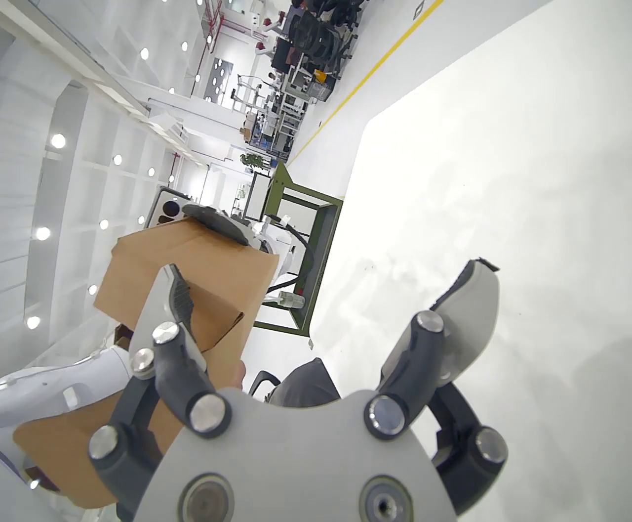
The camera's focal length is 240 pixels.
Which is at less depth: the surface at (357, 99) or the carton near (202, 257)? -> The carton near (202, 257)
How far is the surface at (191, 121) from me, looking through this camera in feet? Round it. -> About 16 ft
Work out how far the surface at (361, 104) is from the camera's viewpoint. (Unit: feet) Round it. -> About 8 ft
Report the depth value at the surface at (176, 38). (Unit: feet) Round it. -> About 16 ft
Is the surface at (504, 281) less than 0.39 ft from the camera? -> No
how far away is the carton near (202, 257) from the surface at (191, 121)
(Unit: feet) Round it. -> About 19 ft
